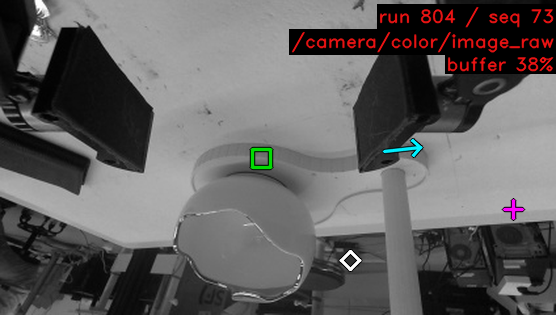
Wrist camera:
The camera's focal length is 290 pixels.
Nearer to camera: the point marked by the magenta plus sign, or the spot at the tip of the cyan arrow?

the spot at the tip of the cyan arrow

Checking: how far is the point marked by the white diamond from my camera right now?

2292mm

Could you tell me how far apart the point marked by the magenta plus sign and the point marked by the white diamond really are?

2169mm

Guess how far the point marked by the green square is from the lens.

265mm

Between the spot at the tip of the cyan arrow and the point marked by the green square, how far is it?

138mm

